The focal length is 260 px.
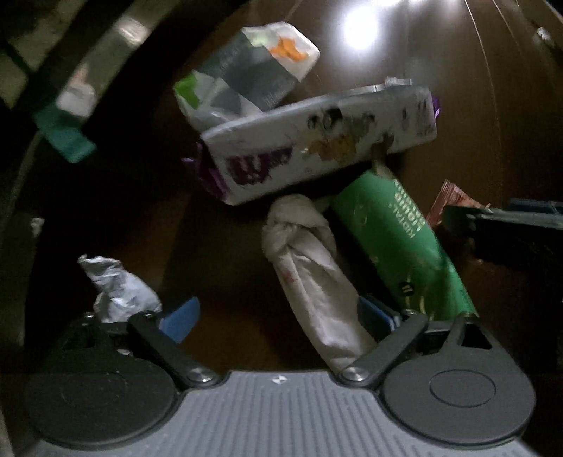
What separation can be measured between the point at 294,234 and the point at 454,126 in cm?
20.6

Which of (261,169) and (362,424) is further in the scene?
(261,169)

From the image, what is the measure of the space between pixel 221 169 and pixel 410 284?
0.127 m

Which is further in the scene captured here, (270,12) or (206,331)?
(270,12)

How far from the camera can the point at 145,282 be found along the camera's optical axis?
0.178 metres

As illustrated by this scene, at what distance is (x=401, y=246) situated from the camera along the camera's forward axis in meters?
0.143

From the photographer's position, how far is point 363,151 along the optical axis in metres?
0.146

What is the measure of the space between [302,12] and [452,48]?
198 mm

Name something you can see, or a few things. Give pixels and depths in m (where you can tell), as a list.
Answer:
- green packet (397, 246): 0.144 m
- grey-white bag (246, 70): 0.162 m
- twisted white napkin (309, 266): 0.135 m
- red-orange wrapper (449, 200)

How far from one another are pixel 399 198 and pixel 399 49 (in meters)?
0.202

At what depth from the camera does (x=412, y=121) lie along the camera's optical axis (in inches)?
5.56

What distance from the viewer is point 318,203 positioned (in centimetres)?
18.8

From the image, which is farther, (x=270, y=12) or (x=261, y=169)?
(x=270, y=12)

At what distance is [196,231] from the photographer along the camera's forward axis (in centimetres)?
18.3

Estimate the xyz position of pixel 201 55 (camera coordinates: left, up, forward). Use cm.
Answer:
(7.4, 17.1, 20.3)

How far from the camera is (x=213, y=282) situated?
7.07 inches

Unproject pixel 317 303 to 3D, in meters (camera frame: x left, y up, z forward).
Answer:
(-0.020, -0.037, 0.132)

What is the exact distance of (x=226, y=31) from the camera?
20.8cm
